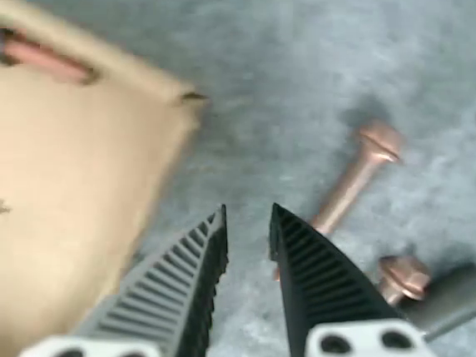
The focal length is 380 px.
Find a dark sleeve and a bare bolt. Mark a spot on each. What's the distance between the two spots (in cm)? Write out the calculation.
Dark sleeve: at (437, 295), depth ≈ 15.3 cm
Bare bolt: at (359, 176), depth ≈ 14.4 cm
Gap across the image ≈ 5.9 cm
Depth gap = 15.3 − 14.4 = 0.9 cm
Straight-line distance = √(gap across the image² + depth gap²) = √(5.9² + 0.9²) = 6.0 cm
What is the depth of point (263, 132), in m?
0.148
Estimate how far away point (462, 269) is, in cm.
15.2
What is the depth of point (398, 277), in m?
0.150
